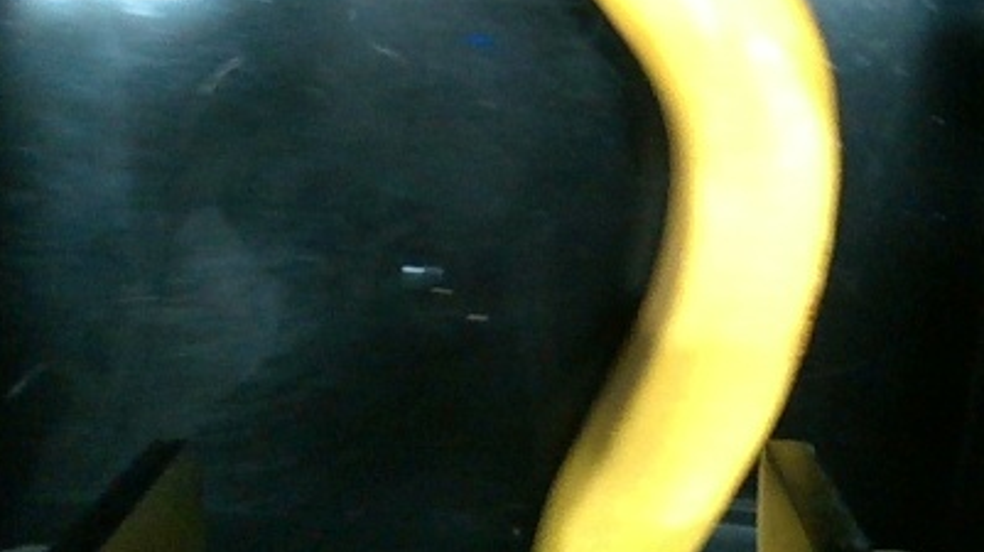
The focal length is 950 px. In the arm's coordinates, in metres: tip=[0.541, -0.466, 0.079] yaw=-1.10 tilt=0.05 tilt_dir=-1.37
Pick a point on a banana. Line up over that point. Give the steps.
Banana: at (720, 30)
Spot straight below the gripper: (486, 346)
Offset right in the image: about 0.052 m
Offset up in the image: about 0.079 m
Image right, in the arm's axes = (cos(yaw), sin(yaw)) = (cos(-1.10), sin(-1.10)) = (0.454, -0.891)
Image up, in the arm's axes = (-sin(yaw), cos(yaw)) = (0.891, 0.454)
Move = offset right * image right + offset up * image up = 0.052 * (0.454, -0.891) + 0.079 * (0.891, 0.454) = (0.094, -0.010) m
Target = tip + move = (0.541, -0.466) + (0.094, -0.010) = (0.635, -0.476) m
Distance to move = sqrt(0.094^2 + (-0.010)^2) = 0.095 m
Lined up before moving (within 0.02 m)? 0.095 >= 0.02, so no
